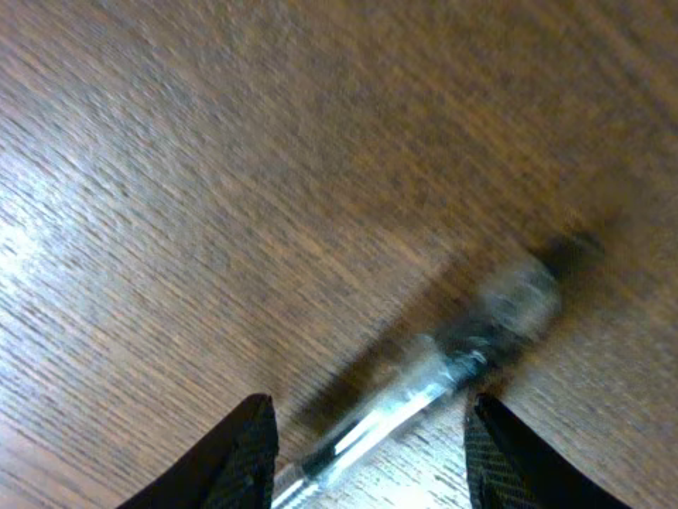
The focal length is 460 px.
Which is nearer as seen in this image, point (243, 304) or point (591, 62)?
point (591, 62)

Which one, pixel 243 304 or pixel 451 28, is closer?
pixel 451 28

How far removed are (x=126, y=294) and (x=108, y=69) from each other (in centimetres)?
4.5

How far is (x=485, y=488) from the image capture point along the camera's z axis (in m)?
0.082

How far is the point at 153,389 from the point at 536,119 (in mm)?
99

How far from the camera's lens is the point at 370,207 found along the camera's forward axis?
0.282ft

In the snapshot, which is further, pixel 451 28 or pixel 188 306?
pixel 188 306

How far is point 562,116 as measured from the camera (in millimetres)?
75

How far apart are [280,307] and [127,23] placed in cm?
5.9

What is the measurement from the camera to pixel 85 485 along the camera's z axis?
4.82 inches

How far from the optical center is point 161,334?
0.340ft

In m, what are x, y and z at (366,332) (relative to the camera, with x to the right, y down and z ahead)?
(0.006, 0.016, 0.094)

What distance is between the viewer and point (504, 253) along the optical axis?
0.084 m

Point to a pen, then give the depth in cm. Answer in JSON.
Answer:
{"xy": [413, 389], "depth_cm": 9.6}

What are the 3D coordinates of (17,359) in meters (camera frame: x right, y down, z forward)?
(-0.075, 0.025, 0.113)

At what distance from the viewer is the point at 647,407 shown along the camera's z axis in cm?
8.7

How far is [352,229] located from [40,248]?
0.067m

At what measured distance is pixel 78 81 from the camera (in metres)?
0.089
